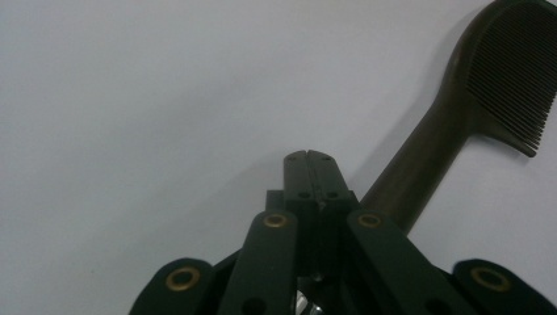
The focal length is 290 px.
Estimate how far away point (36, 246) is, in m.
0.108
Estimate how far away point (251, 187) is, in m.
0.119
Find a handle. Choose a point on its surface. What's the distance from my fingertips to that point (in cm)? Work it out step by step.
Where the fingertips would meet: at (303, 176), depth ≈ 11.4 cm
Handle: at (421, 163), depth ≈ 11.9 cm
Forward = object depth - fingertip depth = 11.9 - 11.4 = 0.5 cm
Right of the fingertips ≈ 5.0 cm
Down from the fingertips ≈ -0.5 cm
Straight-line distance = sqrt(forward^2 + right^2 + down^2) = sqrt(0.5^2 + 5.0^2 + (-0.5)^2) = 5.0 cm
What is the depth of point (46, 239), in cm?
10.9
